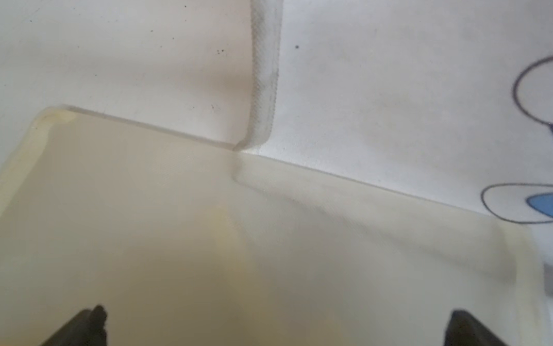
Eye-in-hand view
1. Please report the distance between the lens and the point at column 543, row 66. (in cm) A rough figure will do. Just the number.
9
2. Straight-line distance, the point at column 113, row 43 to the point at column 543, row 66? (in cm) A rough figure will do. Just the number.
22
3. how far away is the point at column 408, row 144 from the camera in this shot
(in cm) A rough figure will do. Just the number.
13
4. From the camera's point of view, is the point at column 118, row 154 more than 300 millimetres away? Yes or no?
No
